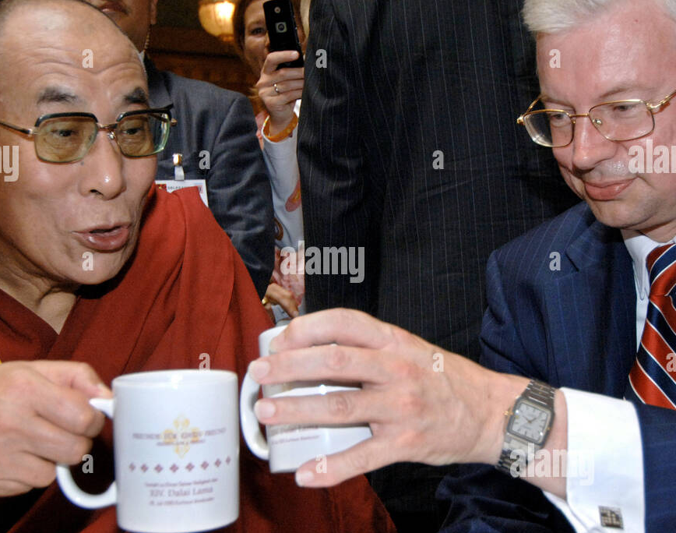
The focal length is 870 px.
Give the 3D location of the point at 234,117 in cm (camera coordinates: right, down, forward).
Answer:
(-29, -41, 243)

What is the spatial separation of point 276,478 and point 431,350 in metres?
0.45

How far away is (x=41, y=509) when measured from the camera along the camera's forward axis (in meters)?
1.19

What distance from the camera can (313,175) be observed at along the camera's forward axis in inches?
80.5

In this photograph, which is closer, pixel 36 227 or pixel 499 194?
pixel 36 227

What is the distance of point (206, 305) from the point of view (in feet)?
4.55

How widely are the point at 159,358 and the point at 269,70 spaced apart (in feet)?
4.33

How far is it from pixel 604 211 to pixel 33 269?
2.95 ft

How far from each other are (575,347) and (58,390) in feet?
2.47

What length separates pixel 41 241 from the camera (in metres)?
1.35

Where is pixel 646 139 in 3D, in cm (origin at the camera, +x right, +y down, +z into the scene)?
(43, -18, 123)

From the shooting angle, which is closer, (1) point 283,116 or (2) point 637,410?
(2) point 637,410

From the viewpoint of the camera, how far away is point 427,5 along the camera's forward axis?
6.18 ft

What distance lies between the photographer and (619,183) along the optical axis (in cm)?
125

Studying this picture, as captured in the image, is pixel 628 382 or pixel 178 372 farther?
pixel 628 382

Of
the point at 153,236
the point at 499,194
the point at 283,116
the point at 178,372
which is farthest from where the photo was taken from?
the point at 283,116

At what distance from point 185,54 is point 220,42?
367 millimetres

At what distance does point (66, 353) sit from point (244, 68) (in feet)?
26.1

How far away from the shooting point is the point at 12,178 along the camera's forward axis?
1.35 metres

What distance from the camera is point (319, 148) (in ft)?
6.62

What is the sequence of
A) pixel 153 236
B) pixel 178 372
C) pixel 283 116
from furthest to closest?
pixel 283 116
pixel 153 236
pixel 178 372

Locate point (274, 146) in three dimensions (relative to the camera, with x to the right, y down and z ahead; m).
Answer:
(-0.19, -0.36, 2.65)

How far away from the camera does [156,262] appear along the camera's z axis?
144 centimetres
